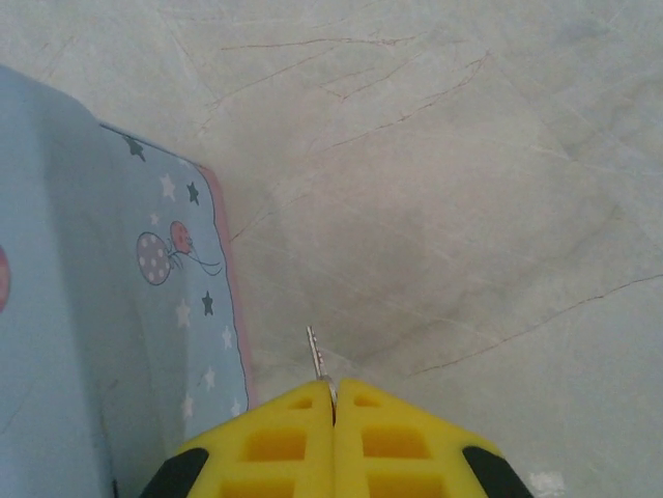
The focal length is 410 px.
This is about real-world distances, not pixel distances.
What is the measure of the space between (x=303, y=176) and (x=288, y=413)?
76 millimetres

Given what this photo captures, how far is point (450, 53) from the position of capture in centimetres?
12.3

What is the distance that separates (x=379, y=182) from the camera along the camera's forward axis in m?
0.13

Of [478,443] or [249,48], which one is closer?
[478,443]

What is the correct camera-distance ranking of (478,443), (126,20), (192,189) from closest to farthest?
(478,443)
(192,189)
(126,20)

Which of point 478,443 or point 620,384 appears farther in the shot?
point 620,384

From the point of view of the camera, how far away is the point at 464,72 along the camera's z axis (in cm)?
12.3

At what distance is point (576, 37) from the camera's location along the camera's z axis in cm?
11.9

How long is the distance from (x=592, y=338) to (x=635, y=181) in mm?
48

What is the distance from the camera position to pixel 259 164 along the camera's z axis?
0.13 m

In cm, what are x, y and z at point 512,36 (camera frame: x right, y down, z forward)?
(5.6, -6.4, 12.1)

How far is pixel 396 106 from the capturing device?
126 mm

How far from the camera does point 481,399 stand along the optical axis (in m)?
0.13

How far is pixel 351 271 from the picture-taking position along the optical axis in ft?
0.42

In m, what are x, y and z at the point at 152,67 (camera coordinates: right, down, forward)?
(-0.058, -0.061, 0.134)

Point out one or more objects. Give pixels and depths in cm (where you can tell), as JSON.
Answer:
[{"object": "thin metal key", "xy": [316, 358], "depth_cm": 13.0}, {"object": "tin", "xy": [105, 312]}]

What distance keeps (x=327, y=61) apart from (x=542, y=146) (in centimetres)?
7.1
